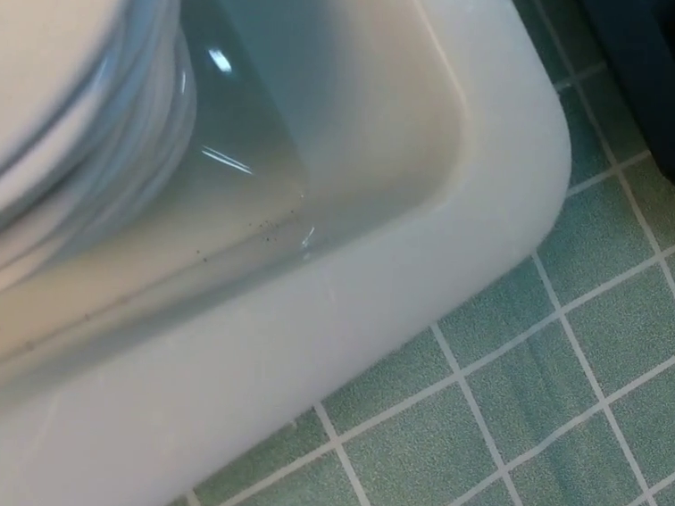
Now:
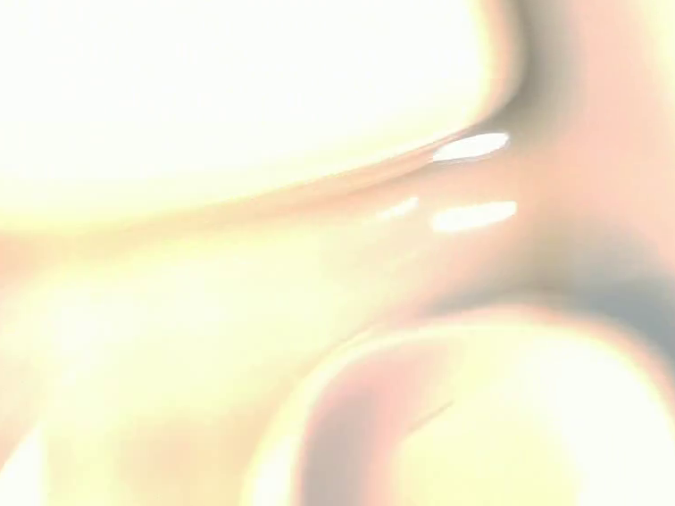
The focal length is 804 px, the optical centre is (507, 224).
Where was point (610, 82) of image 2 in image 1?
out of view
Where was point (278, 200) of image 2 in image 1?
out of view
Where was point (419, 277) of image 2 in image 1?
out of view
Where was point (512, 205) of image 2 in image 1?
out of view
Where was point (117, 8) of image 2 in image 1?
out of view
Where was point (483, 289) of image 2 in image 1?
out of view
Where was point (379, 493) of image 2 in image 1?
out of view
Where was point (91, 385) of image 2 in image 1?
out of view
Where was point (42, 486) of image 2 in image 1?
out of view
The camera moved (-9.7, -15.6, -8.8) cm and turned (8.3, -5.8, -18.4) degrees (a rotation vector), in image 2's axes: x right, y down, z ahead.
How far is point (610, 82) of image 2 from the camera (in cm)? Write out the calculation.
Match in image 1: out of view, so can't triangulate
Depth by eye ≈ 39.0 cm
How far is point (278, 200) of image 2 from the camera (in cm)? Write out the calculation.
Match in image 1: out of view, so can't triangulate
Depth by eye ≈ 36.1 cm
